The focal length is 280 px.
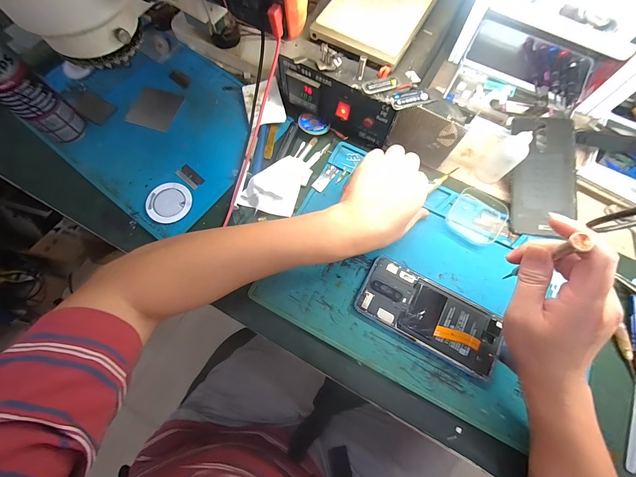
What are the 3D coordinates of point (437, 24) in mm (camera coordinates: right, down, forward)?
(150, -267, 354)

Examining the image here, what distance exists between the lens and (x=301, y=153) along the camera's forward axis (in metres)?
0.396

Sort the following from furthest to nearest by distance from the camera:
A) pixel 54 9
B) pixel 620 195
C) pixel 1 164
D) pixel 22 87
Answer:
pixel 1 164 > pixel 620 195 > pixel 22 87 > pixel 54 9

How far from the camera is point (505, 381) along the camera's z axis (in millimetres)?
304

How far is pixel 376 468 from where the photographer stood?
1.525ft

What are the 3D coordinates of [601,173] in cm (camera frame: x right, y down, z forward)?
(38.3, -8.8, 38.2)

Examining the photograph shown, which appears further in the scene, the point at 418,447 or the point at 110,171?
the point at 418,447

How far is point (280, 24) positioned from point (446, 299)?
0.332 m

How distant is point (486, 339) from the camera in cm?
31.5

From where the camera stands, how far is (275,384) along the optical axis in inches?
19.12

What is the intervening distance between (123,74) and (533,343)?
60.2 centimetres

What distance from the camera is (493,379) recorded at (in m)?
0.305

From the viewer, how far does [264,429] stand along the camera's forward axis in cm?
45.3

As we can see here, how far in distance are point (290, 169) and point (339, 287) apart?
0.169 meters

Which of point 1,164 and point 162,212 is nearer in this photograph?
point 162,212

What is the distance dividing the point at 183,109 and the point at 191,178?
0.375 ft

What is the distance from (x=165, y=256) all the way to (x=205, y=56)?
35.8cm

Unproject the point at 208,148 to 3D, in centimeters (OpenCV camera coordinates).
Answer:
(-15.5, -12.8, 40.0)

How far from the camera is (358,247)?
0.932 ft

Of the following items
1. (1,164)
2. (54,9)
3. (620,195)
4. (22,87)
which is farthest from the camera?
(1,164)

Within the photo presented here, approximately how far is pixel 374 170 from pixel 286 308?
186 mm

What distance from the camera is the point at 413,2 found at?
0.342 meters

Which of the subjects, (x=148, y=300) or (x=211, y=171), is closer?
(x=148, y=300)
